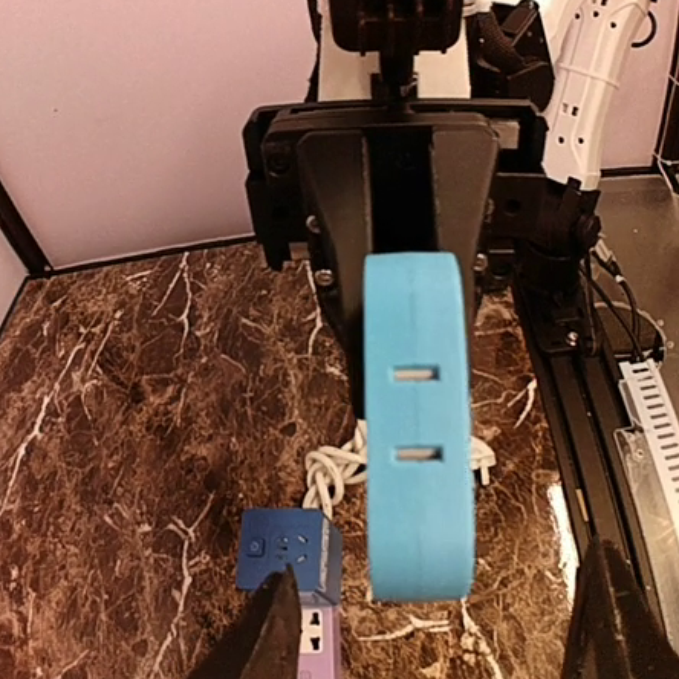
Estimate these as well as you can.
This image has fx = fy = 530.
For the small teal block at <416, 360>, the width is 1.6 centimeters.
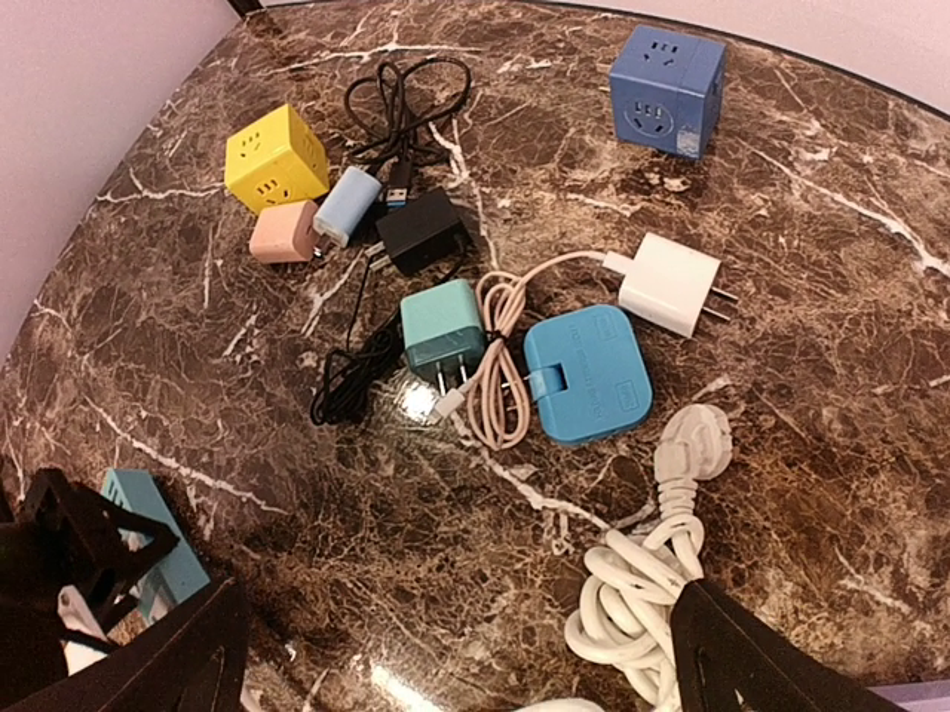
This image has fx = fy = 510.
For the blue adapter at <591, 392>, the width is 5.7 centimeters.
